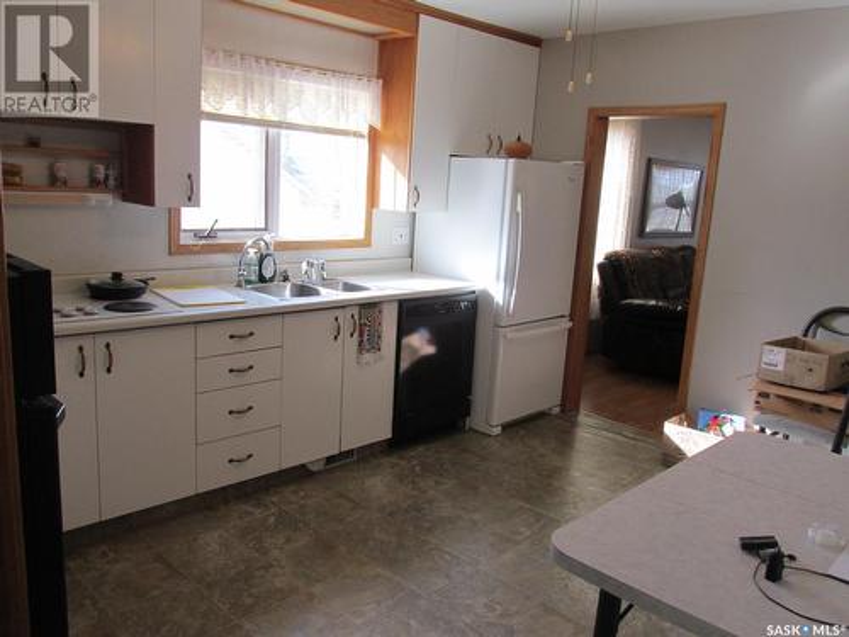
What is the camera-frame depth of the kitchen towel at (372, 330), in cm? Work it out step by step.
Opposite edges: (370, 304), (369, 364)
Physical size parallel to the image plane ≈ 30.4 cm
Size in pixels = sqrt((370 - 369)^2 + (364 - 304)^2) = 60 px
Focal length ≈ 730 px
Depth = focal length * physical size / size in pixels = 730 * 30.4 / 60 = 369.9 cm
